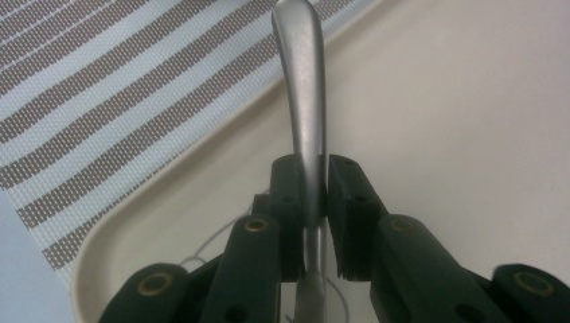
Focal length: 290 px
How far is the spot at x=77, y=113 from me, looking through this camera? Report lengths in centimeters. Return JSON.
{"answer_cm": 14}
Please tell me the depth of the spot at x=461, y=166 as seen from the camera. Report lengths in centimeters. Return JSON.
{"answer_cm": 14}
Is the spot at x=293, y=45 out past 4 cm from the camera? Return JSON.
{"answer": true}
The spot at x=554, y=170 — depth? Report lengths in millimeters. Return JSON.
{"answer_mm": 142}
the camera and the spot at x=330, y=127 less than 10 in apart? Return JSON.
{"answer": true}
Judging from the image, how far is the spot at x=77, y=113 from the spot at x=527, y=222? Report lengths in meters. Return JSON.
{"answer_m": 0.23}
